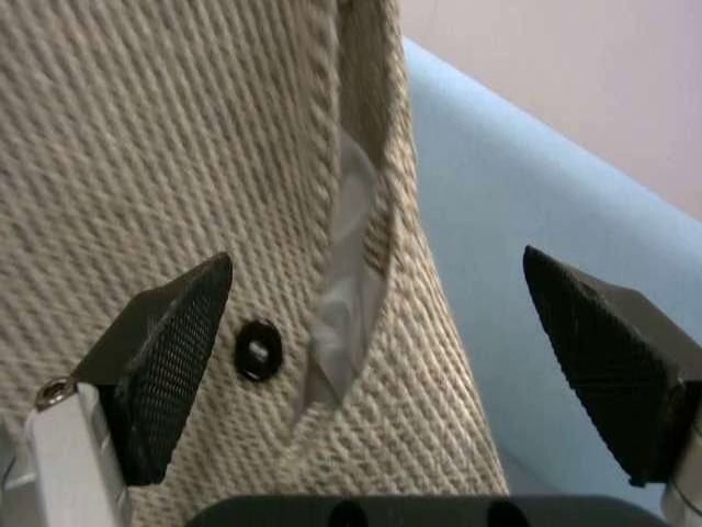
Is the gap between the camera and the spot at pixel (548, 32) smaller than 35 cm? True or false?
false

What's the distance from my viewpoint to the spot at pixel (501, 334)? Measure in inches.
around 22.7 in

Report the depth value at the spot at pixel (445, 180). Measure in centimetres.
around 54.1 cm

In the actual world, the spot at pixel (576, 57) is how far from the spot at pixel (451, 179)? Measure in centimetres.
around 27.1 cm

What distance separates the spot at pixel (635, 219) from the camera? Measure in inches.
around 19.9 in

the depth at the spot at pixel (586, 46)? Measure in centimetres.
around 56.9 cm

